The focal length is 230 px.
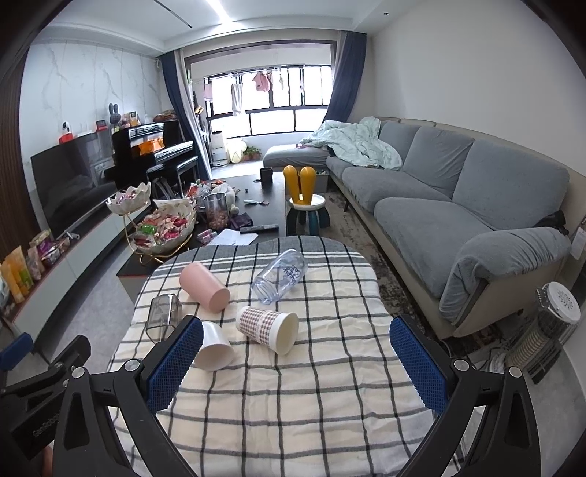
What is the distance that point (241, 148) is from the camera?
4.290 meters

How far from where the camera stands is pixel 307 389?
11.57 inches

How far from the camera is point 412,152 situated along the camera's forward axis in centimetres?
162.8

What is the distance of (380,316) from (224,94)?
4.681m

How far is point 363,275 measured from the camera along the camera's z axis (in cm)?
50.5

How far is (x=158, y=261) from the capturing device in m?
0.735

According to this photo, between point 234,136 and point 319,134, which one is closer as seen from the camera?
point 319,134

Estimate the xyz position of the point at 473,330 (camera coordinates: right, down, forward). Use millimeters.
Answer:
(601, 263, 558)

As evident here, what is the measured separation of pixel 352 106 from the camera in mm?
2757

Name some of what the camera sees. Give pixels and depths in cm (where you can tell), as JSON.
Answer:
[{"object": "grey sofa", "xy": [458, 195], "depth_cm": 112.2}, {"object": "clear plastic bottle", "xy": [280, 275]}, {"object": "dark coffee table", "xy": [264, 206], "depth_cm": 112.2}, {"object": "gingham-patterned cup", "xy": [267, 328], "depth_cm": 32.8}]

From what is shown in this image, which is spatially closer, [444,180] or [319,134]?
[444,180]

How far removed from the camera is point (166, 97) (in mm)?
2490

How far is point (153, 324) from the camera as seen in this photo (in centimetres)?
33.0

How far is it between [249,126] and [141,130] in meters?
2.654

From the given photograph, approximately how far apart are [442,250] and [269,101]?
444.1cm

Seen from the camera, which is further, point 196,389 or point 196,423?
point 196,389

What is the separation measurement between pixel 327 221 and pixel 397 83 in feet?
6.918

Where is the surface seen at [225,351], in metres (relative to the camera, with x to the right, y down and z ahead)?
(-0.109, 0.153, 0.316)
